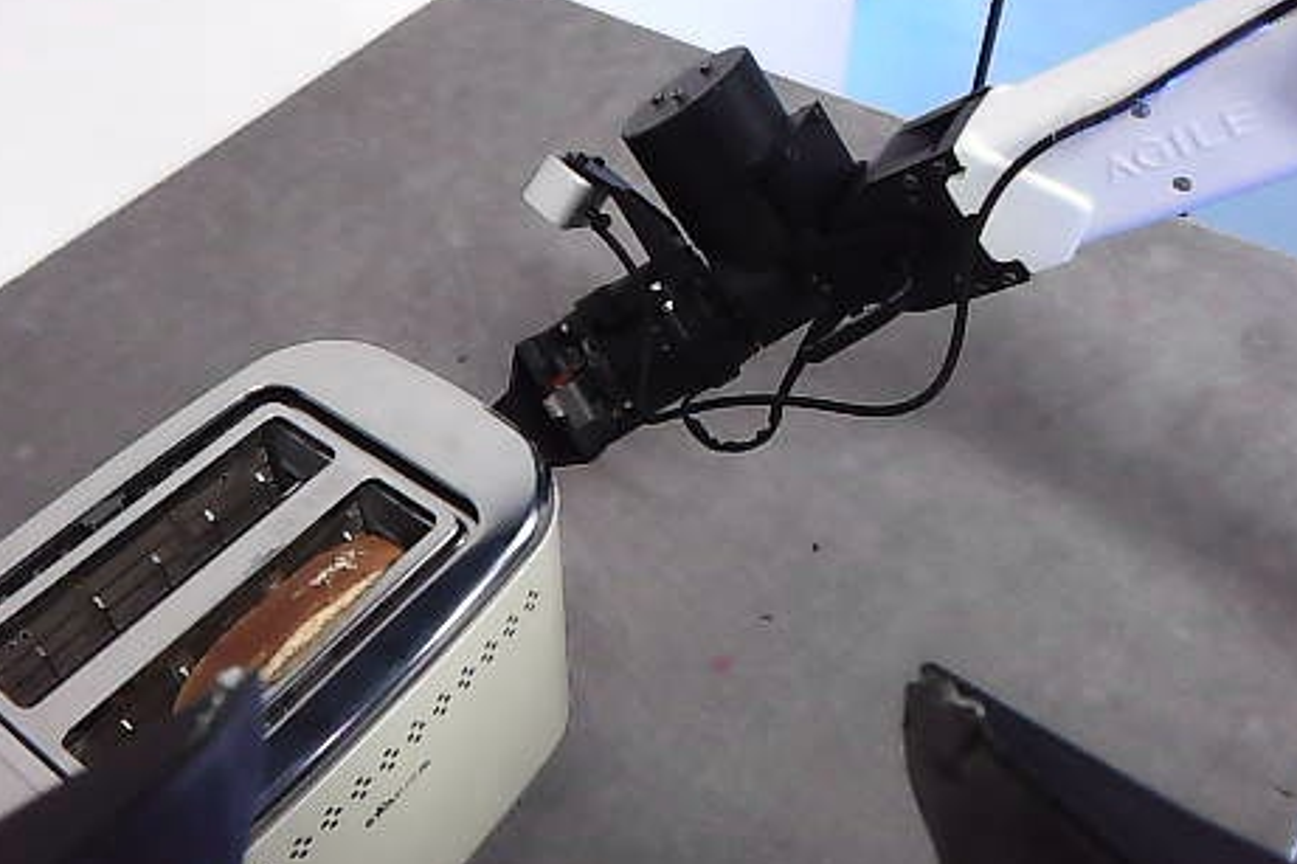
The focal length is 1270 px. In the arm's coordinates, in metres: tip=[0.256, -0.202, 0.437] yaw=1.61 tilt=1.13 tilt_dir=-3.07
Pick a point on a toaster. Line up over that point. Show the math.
Toaster: pixel (201, 707)
Spot straight below the gripper: below the image
Offset right in the image ≈ -0.035 m
Offset up in the image ≈ -0.007 m, ignoring height (the point only appears above the landing spot because of the viewpoint)
Image right, in the arm's axes = (cos(yaw), sin(yaw)) = (cos(1.61), sin(1.61)) = (-0.039, 0.999)
Image up, in the arm's axes = (-sin(yaw), cos(yaw)) = (-0.999, -0.039)
Move = offset right × image right + offset up × image up = -0.035 × (-0.039, 0.999) + (-0.007) × (-0.999, -0.039) = (0.008, -0.035) m
New position = tip + move = (0.256, -0.202) + (0.008, -0.035) = (0.264, -0.237) m
Length of the move = √(0.008² + (-0.035)²) = 0.036 m
Already lined up (within 0.02 m)? 0.036 ≥ 0.02, so no
